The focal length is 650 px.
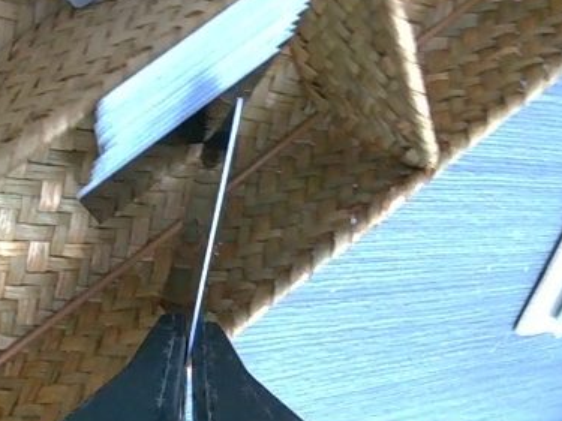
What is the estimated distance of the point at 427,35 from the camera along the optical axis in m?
0.25

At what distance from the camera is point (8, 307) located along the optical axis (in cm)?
20.5

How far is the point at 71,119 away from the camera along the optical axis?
129 mm

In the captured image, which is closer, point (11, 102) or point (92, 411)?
point (92, 411)

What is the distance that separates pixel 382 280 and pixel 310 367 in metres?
0.05

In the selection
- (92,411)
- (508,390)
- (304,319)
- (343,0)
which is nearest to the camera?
(92,411)

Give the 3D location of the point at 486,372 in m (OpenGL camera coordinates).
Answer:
(0.126, -0.101, -0.416)

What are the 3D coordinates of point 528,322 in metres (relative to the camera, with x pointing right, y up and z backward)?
(0.146, -0.068, -0.406)

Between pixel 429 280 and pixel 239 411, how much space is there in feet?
0.86

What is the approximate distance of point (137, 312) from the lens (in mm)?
204

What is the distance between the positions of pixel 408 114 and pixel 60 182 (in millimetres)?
107

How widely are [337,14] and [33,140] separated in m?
0.10

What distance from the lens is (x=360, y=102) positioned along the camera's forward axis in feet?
0.69

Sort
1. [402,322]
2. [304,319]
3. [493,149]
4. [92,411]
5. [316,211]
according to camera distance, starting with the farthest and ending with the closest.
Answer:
[402,322] → [493,149] → [304,319] → [316,211] → [92,411]

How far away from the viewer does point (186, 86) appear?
5.53 inches

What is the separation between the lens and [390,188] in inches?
7.89

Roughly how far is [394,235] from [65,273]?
155 mm

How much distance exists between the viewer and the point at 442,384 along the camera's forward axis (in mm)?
392

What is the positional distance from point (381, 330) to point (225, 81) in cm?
21.6

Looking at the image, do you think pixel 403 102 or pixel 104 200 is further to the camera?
pixel 104 200

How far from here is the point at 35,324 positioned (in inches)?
8.38

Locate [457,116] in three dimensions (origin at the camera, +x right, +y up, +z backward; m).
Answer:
(0.055, 0.029, -0.215)

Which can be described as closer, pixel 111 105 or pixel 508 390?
pixel 111 105
